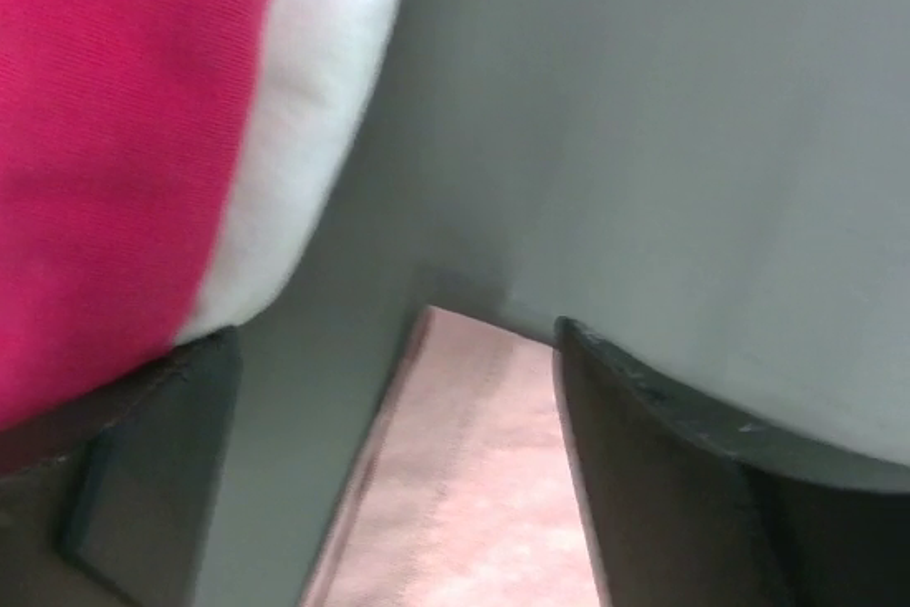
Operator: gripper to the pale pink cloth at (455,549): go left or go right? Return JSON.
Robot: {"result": "right"}
